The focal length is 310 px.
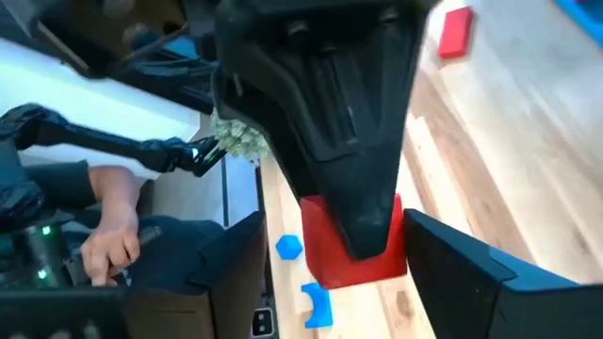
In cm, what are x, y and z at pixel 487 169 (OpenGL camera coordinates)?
(20.3, 0.2, -34.2)

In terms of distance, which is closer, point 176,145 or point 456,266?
point 456,266

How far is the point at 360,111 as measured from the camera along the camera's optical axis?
92mm

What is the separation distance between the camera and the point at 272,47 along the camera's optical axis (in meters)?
0.089

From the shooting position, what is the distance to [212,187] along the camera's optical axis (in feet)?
9.194

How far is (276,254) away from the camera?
1.871ft

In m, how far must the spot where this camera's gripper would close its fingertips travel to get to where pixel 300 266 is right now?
0.437

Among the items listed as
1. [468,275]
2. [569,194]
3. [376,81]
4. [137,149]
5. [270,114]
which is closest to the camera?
[468,275]

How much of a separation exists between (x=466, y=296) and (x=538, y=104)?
34.3cm

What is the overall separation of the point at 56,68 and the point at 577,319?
341.9cm

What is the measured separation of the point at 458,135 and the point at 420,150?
0.165ft

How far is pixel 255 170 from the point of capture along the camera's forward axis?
689 mm

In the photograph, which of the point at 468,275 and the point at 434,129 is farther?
the point at 434,129

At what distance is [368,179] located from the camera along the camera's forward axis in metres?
0.095

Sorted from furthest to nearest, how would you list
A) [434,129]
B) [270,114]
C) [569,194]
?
[434,129]
[569,194]
[270,114]

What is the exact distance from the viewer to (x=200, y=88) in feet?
1.971

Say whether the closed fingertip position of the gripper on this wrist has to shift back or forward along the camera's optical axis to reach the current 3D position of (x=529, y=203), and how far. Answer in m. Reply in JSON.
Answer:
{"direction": "forward", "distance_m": 0.198}

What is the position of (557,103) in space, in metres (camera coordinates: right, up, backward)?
(0.255, 0.069, -0.309)

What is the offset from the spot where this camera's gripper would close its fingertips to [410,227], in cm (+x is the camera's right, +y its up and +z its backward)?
(2.2, 0.1, 1.3)

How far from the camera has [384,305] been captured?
39.5cm

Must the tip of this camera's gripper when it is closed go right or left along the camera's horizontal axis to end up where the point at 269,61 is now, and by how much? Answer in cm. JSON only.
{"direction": "left", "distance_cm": 2.1}

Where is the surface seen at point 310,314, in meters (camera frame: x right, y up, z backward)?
(0.005, -0.225, -0.479)

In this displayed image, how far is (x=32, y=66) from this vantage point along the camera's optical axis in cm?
242.3

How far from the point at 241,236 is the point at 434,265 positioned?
0.053 m

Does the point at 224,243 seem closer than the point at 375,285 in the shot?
Yes

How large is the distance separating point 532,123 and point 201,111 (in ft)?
1.890
